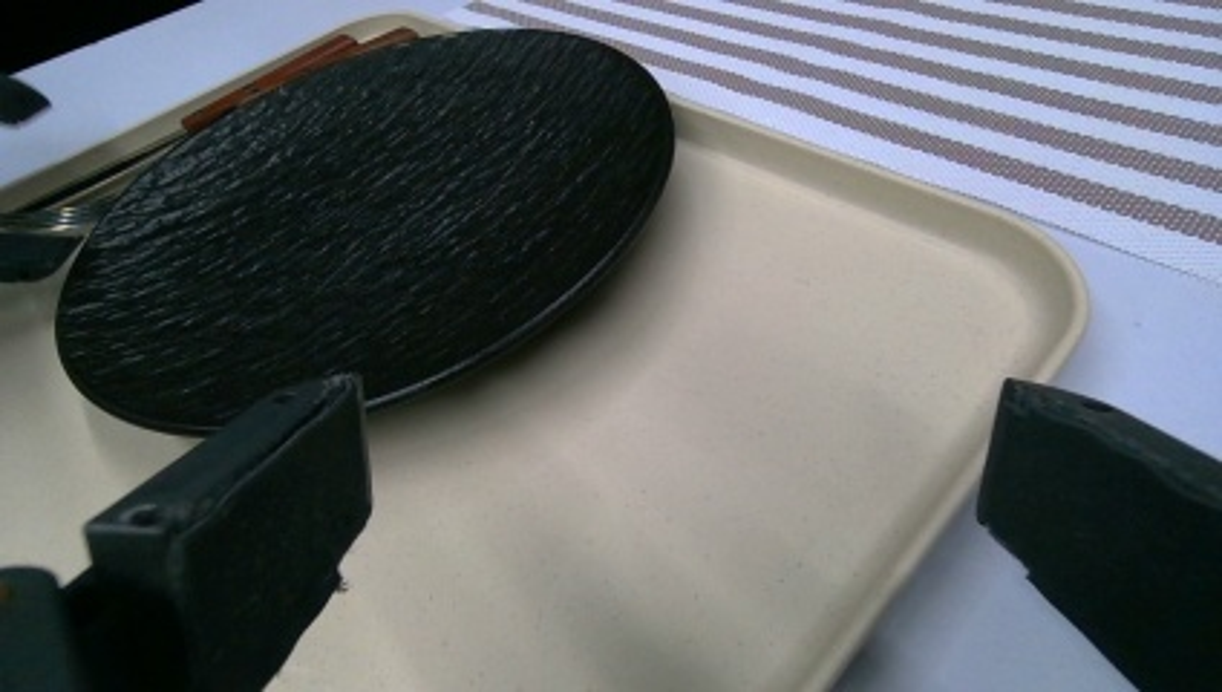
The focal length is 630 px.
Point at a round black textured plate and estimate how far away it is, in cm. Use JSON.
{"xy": [358, 217], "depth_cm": 21.9}
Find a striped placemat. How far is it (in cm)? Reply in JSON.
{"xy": [935, 87], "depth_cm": 23.4}
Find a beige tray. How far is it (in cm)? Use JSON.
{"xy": [808, 358], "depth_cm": 16.2}
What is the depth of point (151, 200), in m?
0.235
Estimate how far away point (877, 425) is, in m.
0.146
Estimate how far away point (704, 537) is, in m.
0.137
